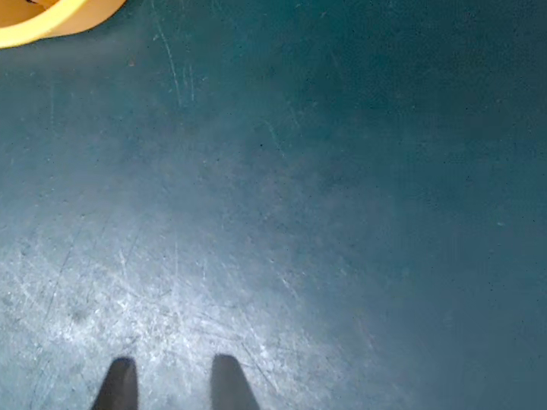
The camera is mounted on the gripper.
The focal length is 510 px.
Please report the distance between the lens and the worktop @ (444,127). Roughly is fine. 23 cm
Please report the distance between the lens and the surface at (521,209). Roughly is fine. 23 cm
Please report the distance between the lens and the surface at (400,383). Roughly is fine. 24 cm
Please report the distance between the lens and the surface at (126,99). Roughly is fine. 22 cm
